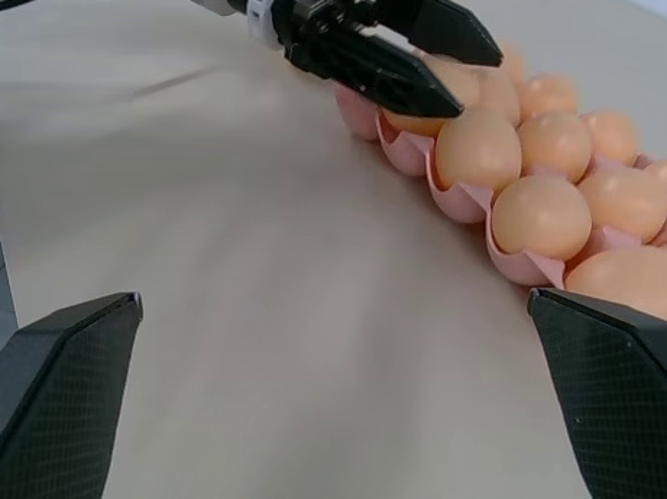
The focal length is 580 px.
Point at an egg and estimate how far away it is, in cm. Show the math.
Position in the image: (541, 217)
Edge pixels: (494, 210), (590, 221)
Span in pixels = √((590 − 494)² + (221 − 210)²) = 97 px
True span ≈ 3.9 cm
Distance from the camera = focal length × true span / span in pixels = 580 × 3.9 / 97 = 23.3 cm
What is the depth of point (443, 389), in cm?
21.7
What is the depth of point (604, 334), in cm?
7.9
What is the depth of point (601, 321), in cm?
8.0
